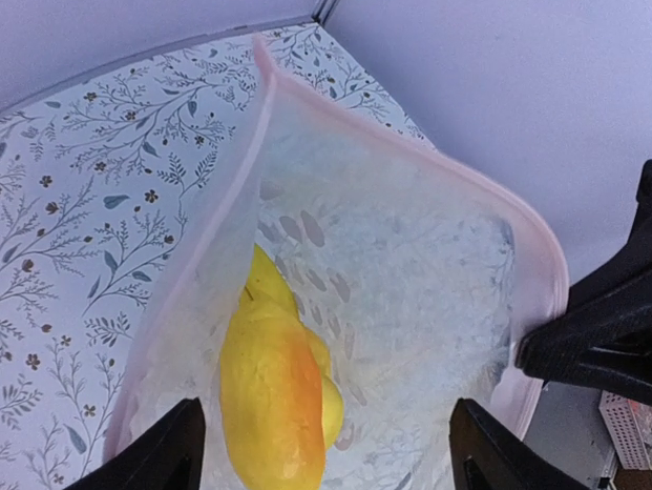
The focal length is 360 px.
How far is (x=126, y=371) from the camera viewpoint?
12.35 inches

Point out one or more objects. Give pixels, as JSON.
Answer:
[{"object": "bag", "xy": [414, 264]}, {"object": "yellow-orange fruit", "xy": [272, 395]}]

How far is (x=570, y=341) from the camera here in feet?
0.239

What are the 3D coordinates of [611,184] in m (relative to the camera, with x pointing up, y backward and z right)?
(0.104, -0.489, 0.507)

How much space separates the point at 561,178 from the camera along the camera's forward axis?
21.95 inches

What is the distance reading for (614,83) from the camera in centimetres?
40.3

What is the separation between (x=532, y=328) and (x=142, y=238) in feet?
1.291

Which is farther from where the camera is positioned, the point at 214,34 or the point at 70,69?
the point at 214,34

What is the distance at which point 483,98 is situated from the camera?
59.2 centimetres

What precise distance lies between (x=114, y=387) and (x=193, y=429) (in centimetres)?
29.5

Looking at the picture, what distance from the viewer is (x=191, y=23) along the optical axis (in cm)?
50.0

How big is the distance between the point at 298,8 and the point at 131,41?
37.3 centimetres

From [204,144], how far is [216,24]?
28.2 centimetres

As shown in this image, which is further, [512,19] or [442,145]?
[442,145]

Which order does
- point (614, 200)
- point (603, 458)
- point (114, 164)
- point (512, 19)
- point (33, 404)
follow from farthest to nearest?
point (603, 458), point (614, 200), point (512, 19), point (114, 164), point (33, 404)

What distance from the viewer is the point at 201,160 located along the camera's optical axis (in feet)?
1.441

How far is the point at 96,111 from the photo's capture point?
0.398 meters

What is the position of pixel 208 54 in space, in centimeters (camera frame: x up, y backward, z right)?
(31.6, -51.5, -19.6)
